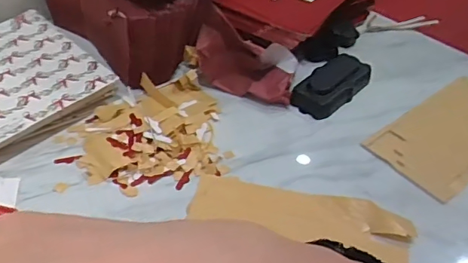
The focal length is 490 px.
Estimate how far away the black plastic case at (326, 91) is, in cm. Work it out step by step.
Edges: (300, 112), (360, 61)
True size ≈ 9.1 cm
Size in the image = √((360 - 300)² + (112 - 61)²) = 79 px
Depth = focal length × true size / size in the image = 490 × 9.1 / 79 = 56.4 cm
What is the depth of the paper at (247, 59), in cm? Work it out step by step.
Edges: (199, 31), (289, 103)
True size ≈ 13.1 cm
Size in the image = √((289 - 199)² + (103 - 31)²) = 115 px
Depth = focal length × true size / size in the image = 490 × 13.1 / 115 = 55.8 cm
